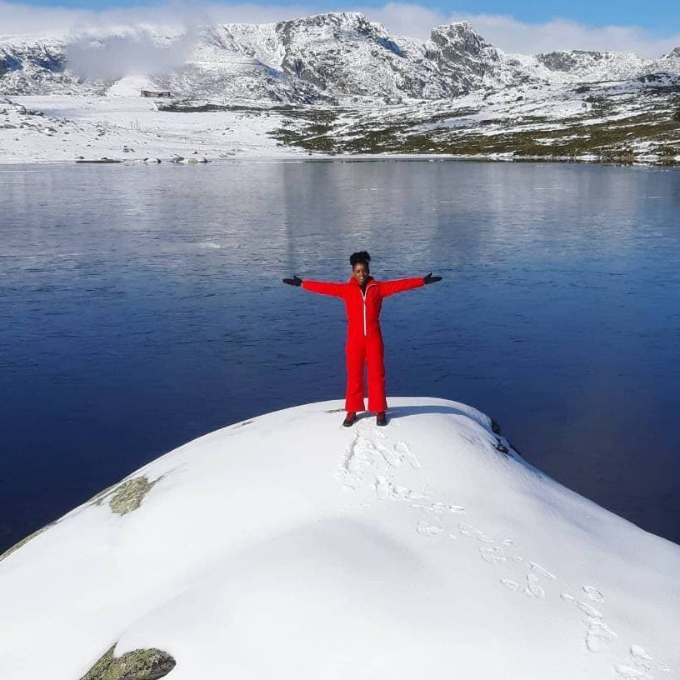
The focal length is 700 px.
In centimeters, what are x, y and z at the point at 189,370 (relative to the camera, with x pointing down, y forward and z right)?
(62, 1437, -307)

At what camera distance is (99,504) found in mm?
7851

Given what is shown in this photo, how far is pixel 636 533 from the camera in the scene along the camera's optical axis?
7125 millimetres

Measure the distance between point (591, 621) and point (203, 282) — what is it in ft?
58.6

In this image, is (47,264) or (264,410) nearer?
(264,410)

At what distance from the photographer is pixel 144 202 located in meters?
42.9

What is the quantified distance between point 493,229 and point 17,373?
2247 centimetres

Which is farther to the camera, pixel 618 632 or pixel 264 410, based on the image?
pixel 264 410

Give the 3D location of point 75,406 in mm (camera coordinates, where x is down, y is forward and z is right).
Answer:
(1205, 12775, -4811)

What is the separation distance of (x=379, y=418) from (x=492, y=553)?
284cm

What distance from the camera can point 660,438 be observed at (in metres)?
11.5

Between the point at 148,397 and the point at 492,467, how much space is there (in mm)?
7748

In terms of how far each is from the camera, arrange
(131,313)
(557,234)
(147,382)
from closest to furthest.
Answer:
1. (147,382)
2. (131,313)
3. (557,234)

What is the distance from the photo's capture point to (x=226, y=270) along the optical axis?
75.7ft

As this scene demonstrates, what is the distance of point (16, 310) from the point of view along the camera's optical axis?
18.4 m

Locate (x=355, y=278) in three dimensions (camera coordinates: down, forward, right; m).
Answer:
(-0.76, 8.77, 0.19)

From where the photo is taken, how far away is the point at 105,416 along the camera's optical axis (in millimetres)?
12421

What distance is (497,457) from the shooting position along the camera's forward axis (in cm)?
768

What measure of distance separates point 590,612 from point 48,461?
8738 millimetres

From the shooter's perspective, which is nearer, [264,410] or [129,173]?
[264,410]

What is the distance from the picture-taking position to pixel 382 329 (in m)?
16.9

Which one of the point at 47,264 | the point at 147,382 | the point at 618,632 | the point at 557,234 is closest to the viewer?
the point at 618,632

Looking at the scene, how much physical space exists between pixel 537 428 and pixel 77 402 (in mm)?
8216
